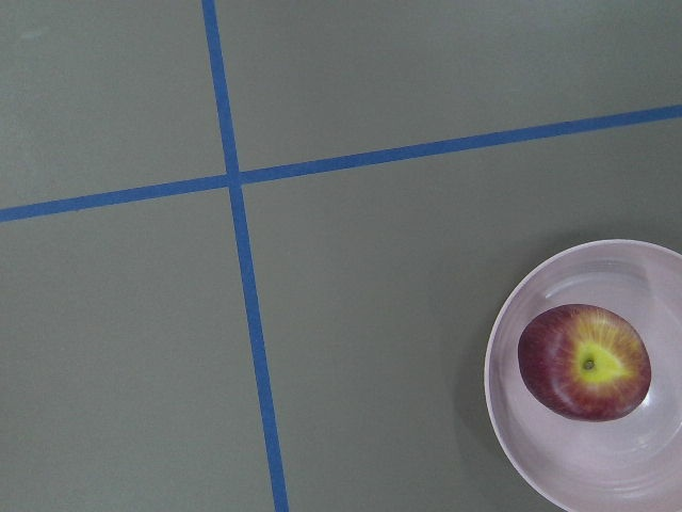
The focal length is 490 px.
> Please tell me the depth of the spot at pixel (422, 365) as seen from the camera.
376 mm
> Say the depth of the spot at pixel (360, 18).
398 mm
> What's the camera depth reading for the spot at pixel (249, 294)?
380 mm
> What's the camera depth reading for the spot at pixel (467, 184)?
387 mm
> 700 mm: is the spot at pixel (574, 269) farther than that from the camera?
no
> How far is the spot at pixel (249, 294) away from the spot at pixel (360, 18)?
237 mm
